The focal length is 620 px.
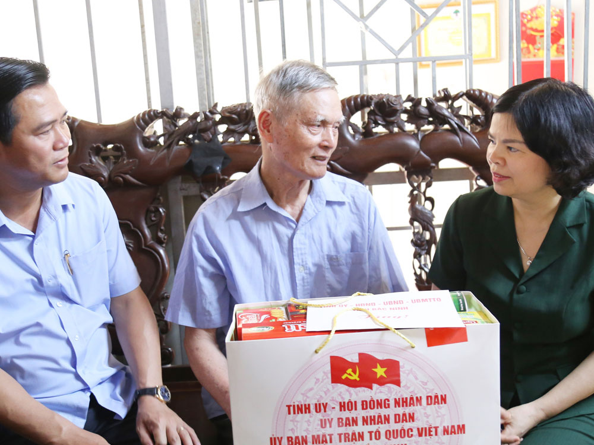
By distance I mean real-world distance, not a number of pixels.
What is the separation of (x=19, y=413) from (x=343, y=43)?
3098mm

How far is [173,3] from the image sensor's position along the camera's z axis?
2.35 meters

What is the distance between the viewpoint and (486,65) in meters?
4.37

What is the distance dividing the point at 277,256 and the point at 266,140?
297 mm

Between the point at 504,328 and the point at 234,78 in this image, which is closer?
the point at 504,328

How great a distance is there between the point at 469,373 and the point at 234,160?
128 cm

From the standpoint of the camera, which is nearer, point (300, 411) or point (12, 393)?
point (300, 411)

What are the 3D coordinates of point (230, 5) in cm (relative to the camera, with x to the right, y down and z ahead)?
(-32, -105, 300)

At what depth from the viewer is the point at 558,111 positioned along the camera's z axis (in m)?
1.39

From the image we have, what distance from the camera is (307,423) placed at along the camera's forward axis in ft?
2.73

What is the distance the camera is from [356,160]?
6.50 feet

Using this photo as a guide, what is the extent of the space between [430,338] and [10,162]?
1.08m

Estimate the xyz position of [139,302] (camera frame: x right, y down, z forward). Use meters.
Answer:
(-0.44, 0.22, 1.69)

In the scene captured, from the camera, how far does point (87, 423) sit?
1.50 meters

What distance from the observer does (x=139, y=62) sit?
231cm

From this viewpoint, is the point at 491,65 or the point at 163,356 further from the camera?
the point at 491,65

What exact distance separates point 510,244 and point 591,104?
0.36 m

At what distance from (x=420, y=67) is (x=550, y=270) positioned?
3.02 metres

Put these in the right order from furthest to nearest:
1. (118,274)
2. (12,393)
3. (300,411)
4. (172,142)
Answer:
(172,142) > (118,274) > (12,393) > (300,411)

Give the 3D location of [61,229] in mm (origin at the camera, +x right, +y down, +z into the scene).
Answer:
(-599, 17, 1538)

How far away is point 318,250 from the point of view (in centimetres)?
159

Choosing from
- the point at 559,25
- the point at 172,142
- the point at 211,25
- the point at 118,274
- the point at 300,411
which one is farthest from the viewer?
the point at 559,25

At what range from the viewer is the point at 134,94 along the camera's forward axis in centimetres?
236
